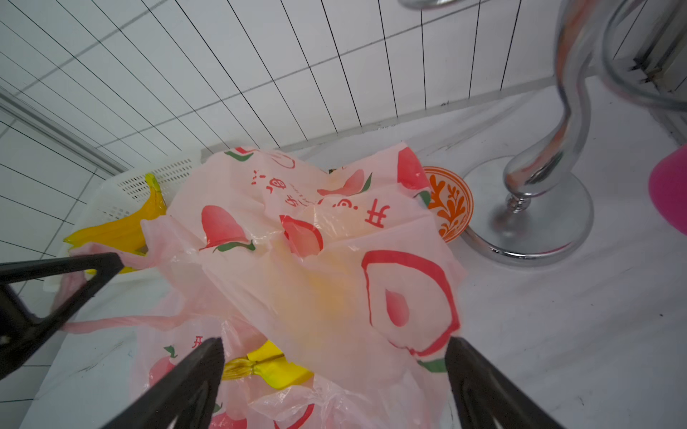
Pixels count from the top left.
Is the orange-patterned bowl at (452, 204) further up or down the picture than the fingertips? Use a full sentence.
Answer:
In the picture, the orange-patterned bowl at (452, 204) appears further up.
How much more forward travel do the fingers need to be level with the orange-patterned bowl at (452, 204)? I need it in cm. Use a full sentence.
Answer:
In the pointing direction, the distance still to close between the jaws and the orange-patterned bowl at (452, 204) is 24.3 cm.
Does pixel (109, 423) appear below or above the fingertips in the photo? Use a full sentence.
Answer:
In the photo, pixel (109, 423) is below the fingertips.
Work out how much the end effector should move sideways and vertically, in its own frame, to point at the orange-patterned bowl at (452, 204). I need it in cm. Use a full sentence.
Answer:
To center the orange-patterned bowl at (452, 204) on the tool axis, the gripper moves 16.2 cm right and 5.0 cm down.
